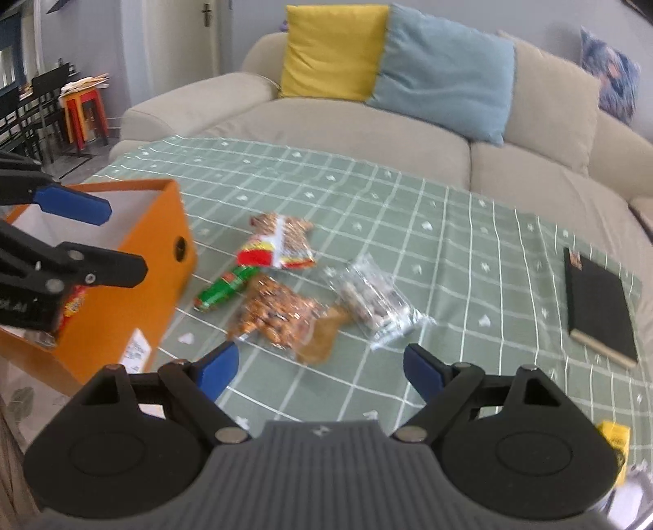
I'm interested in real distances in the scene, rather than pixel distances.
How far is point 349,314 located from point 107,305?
0.736 ft

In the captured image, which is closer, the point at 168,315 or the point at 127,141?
the point at 168,315

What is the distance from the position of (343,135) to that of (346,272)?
44.3 centimetres

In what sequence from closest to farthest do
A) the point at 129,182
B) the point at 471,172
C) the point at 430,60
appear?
the point at 129,182, the point at 471,172, the point at 430,60

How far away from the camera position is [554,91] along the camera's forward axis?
626 mm

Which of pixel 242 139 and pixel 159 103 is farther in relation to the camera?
pixel 159 103

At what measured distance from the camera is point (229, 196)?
46.7cm

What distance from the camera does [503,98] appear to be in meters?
0.673

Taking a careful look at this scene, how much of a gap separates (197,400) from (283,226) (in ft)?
0.917

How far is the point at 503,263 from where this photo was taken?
0.378 m

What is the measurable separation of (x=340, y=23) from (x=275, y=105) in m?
0.389

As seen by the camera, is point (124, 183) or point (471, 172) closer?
point (124, 183)

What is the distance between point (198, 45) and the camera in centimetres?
200.8

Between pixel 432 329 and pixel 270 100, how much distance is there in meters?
1.052

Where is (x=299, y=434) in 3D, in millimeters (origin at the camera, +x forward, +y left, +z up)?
(56, 5, -32)

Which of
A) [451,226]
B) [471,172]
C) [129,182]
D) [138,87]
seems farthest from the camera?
[138,87]

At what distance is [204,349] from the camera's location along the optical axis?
272 millimetres

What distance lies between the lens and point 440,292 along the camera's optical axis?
0.334 meters

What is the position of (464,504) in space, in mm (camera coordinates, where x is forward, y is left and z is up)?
(35, -23, -37)

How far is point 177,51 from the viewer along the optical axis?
5.996 feet

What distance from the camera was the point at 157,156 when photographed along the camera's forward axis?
60.4 cm

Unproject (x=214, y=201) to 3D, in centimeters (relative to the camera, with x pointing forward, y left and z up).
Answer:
(45.7, 17.2, 11.8)

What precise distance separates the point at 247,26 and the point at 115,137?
5.152 feet
